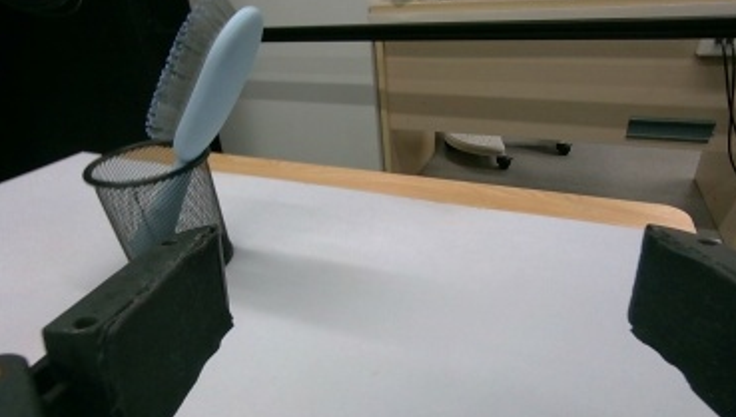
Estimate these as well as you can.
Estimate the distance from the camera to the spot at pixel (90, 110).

The depth is 1.45 m.

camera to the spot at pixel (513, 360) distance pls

Looks like 0.26 m.

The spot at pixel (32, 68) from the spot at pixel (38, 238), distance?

Roughly 1.17 m.

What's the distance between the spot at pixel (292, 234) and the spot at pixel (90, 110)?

Estimated: 1.37 m.

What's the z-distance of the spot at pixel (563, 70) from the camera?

It's roughly 1.25 m from the lens.

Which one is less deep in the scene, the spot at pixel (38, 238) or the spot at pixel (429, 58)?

It's the spot at pixel (38, 238).

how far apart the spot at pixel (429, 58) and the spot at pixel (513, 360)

roughly 1.29 m

